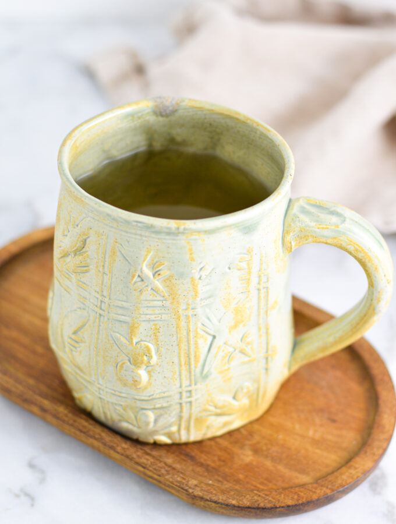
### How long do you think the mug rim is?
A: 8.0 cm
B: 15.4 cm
A

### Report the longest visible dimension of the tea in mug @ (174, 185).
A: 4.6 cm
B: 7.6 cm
B

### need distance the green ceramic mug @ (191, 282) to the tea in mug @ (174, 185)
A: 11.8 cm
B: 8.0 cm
B

